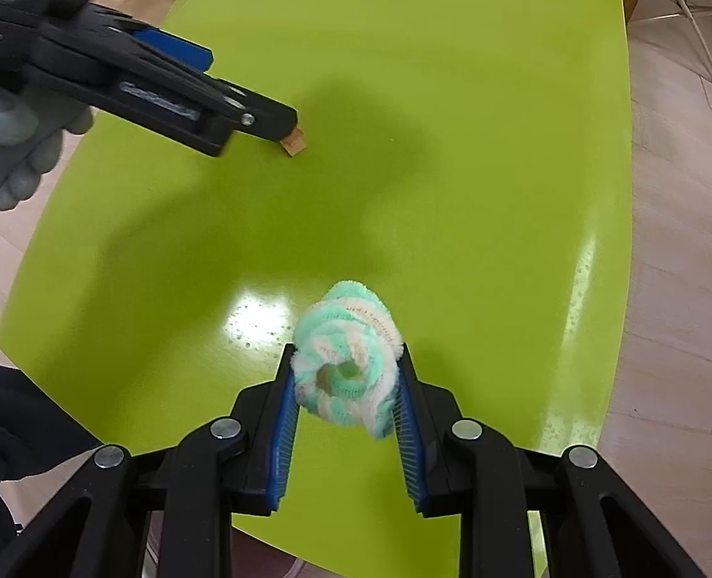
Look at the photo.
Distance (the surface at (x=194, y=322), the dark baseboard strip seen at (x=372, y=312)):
no dark baseboard strip in view
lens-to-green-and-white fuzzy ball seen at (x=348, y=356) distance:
103 millimetres
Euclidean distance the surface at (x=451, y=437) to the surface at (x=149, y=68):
144 millimetres
